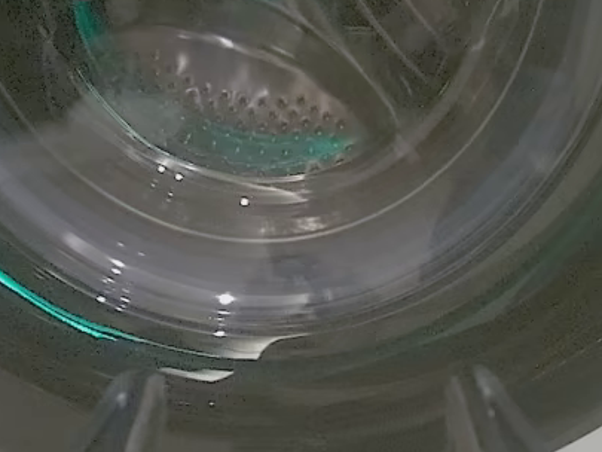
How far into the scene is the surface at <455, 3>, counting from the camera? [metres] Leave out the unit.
0.324
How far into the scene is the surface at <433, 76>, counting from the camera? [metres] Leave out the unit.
0.341
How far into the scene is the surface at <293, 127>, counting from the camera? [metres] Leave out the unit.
0.357
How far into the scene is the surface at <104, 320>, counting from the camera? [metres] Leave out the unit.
0.357
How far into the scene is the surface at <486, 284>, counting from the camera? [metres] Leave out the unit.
0.331
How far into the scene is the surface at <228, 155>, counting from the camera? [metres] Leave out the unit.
0.365
